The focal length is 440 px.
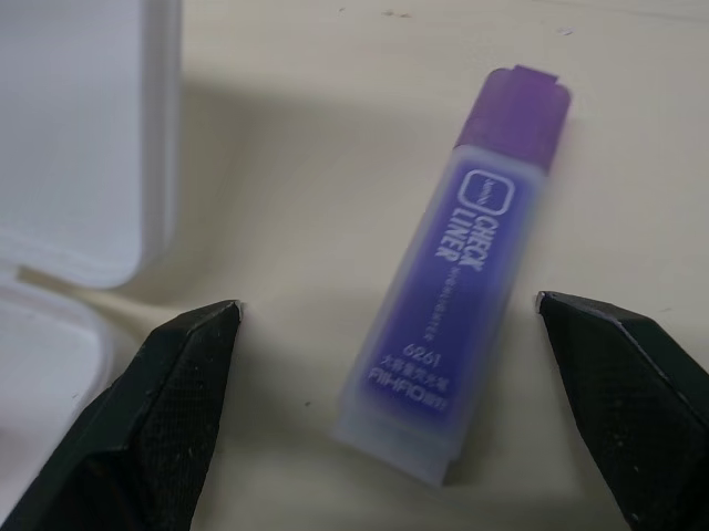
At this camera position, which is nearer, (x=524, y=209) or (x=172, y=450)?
(x=172, y=450)

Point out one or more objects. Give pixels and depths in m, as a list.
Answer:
- purple marker (460, 300): 0.087 m

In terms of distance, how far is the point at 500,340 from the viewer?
9.7cm

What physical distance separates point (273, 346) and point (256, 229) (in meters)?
0.029

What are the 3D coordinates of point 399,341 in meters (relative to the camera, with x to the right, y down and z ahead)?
(0.009, 0.014, 0.082)

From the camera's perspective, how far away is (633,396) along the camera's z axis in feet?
0.226

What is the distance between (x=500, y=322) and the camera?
0.098 meters

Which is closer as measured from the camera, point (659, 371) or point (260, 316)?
point (659, 371)

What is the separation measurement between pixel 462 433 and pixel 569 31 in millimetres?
139

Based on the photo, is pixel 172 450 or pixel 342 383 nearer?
pixel 172 450

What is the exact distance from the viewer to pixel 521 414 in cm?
9.0

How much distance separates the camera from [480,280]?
3.50 inches

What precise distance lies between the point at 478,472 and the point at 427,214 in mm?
54

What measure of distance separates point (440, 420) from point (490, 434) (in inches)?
0.68

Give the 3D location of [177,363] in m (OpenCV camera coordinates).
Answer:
(-0.027, 0.016, 0.069)

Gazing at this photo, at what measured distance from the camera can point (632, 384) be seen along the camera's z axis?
6.9 cm

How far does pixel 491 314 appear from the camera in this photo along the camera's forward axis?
0.088 m

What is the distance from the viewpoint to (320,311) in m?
0.101
